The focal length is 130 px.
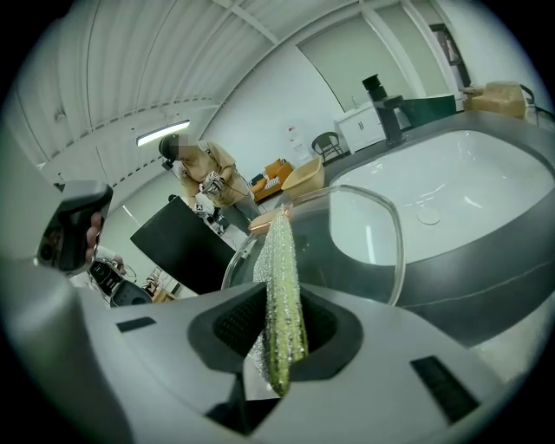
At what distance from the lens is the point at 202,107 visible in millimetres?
2110

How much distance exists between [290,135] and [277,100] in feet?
2.877

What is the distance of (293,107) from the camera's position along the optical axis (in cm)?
225.6

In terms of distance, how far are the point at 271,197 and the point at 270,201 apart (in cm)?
25.4

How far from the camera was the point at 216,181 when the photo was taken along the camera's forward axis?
3.080 ft

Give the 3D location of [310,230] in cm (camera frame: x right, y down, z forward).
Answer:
(5.8, 2.1, 22.5)

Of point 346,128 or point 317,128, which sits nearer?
point 346,128

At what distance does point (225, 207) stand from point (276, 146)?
2422 millimetres

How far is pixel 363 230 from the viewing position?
15.6 cm

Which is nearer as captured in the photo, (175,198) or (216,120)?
(175,198)

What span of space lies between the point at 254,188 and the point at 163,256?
299.4 centimetres

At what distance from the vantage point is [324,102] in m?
2.005

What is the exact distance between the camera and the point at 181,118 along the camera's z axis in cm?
210.6

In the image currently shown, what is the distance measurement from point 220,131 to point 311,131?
8.069 feet

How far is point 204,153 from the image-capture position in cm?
94.0

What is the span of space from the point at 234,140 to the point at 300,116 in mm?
1840

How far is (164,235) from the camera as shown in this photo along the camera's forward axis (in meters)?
0.555

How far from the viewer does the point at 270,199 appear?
3.300 metres

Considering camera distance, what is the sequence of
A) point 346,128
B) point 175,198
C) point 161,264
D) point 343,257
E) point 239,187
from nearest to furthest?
point 343,257
point 161,264
point 175,198
point 239,187
point 346,128

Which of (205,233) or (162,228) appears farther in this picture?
(205,233)

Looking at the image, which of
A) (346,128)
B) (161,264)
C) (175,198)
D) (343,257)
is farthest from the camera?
(346,128)

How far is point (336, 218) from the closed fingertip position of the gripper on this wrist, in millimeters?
158

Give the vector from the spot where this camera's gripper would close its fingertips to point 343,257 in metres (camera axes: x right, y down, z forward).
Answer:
(0.090, -0.005, 0.042)

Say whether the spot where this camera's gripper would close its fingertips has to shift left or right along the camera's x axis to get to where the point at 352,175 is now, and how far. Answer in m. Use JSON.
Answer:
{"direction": "right", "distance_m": 0.198}

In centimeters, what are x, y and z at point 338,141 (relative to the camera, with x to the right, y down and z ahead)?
(116.4, -145.7, 213.2)

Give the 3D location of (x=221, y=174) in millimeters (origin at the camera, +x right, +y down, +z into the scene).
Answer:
(-479, -378, 1043)

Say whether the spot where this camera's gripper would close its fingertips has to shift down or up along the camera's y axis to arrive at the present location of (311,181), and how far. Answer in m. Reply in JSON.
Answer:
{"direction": "up", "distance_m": 0.142}
